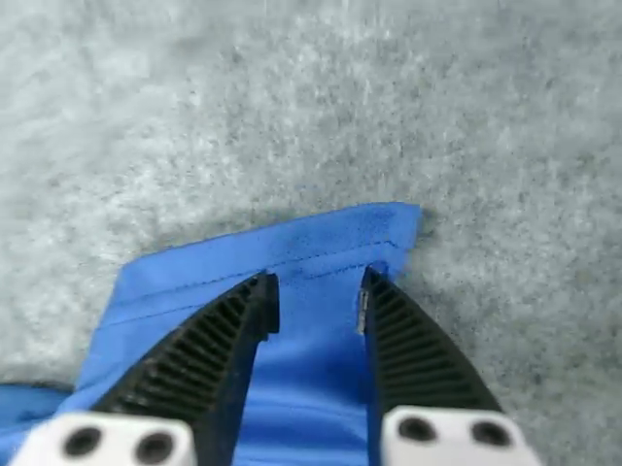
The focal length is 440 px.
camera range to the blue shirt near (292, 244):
5.2 inches.
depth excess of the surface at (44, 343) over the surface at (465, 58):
1.2 inches.
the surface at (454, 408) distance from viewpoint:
3.2 inches.
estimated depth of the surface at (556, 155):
5.0 inches.
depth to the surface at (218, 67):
5.0 inches.
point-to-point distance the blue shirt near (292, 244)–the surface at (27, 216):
3.4 inches.
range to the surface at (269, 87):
5.0 inches.
